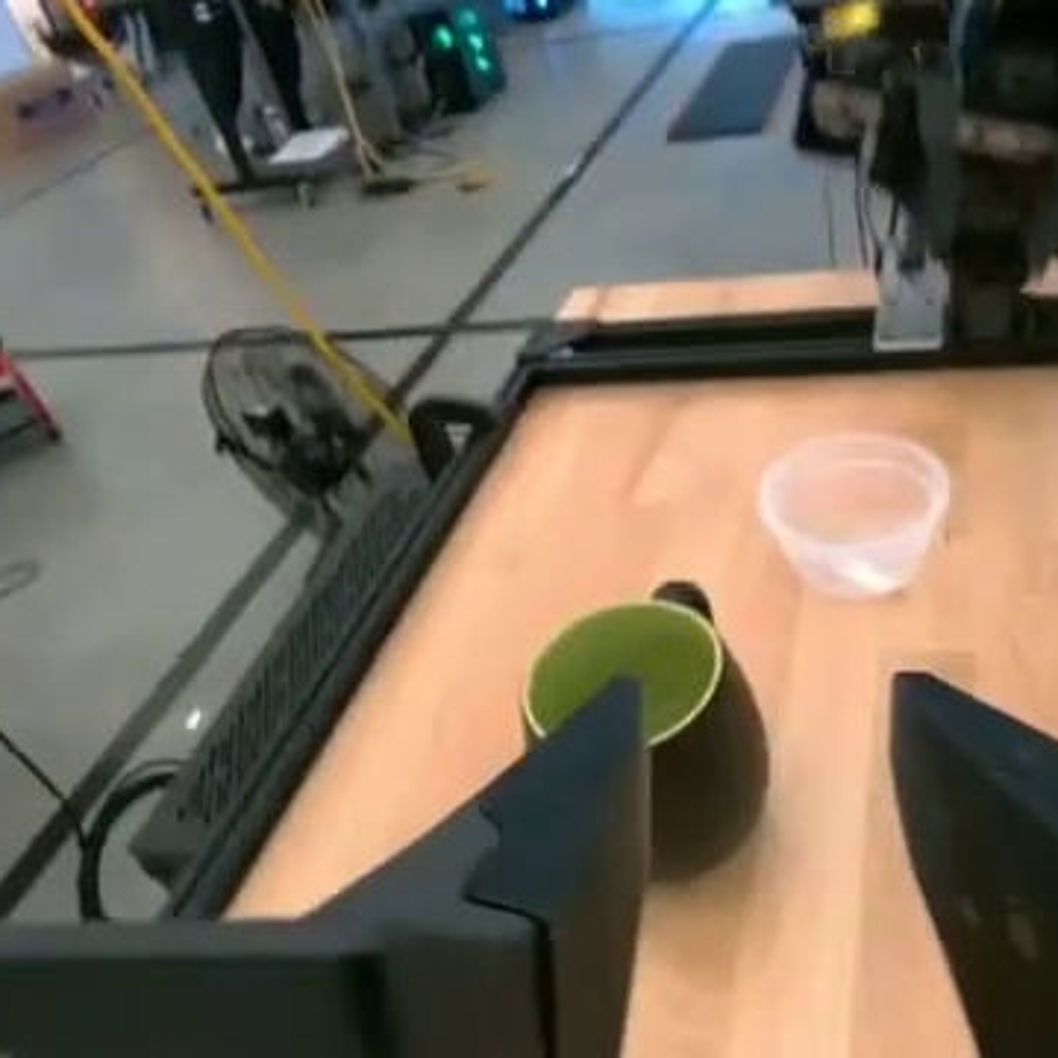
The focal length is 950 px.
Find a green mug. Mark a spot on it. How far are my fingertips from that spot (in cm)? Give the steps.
Where the fingertips would meet: pixel (763, 705), depth ~ 11.0 cm
Green mug: pixel (650, 642), depth ~ 41.6 cm
Forward = object depth - fingertip depth = 41.6 - 11.0 = 30.6 cm
Right of the fingertips ~ -2.1 cm
Down from the fingertips ~ 2.6 cm
Total distance = sqrt(forward**2 + right**2 + down**2) = sqrt(30.6**2 + (-2.1)**2 + 2.6**2) = 30.8 cm
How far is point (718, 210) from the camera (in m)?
3.354
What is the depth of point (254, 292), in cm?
354.4
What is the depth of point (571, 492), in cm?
67.7
